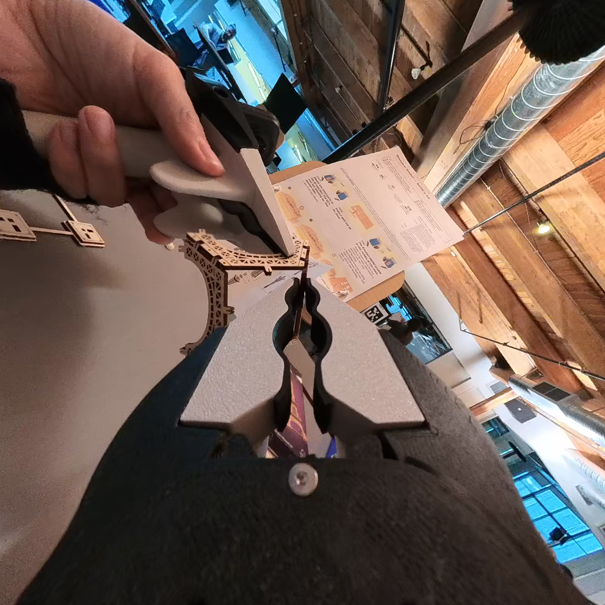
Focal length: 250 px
Note to self: check how much farther the spot at (124, 293) is from the camera than the grey table at pixel (65, 327). (in mm) Roughly is fine. Format: JSON
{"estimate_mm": 64}
Taking the spot at (86, 292) as the closer one, how much farther is the spot at (567, 388)? (in mm) Roughly is fine. Format: JSON
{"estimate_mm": 4475}
Is the spot at (183, 85) farther from the camera than the spot at (320, 231), or is it the other way around? Format: JSON
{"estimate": "spot at (320, 231)"}
the depth at the spot at (426, 255)? (in mm) Roughly is fine. Format: JSON
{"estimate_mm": 534}
distance from camera to the spot at (504, 319)? (in mm) Roughly is fine. Format: JSON
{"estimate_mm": 4981}
How far from the spot at (426, 255) is the spot at (124, 293)? (in mm) Roughly is fine. Format: JSON
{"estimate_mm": 527}
What's the length of the vector from the spot at (320, 231) to the spot at (567, 388)? (in mm) Roughly is fine. Format: JSON
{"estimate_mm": 6631}
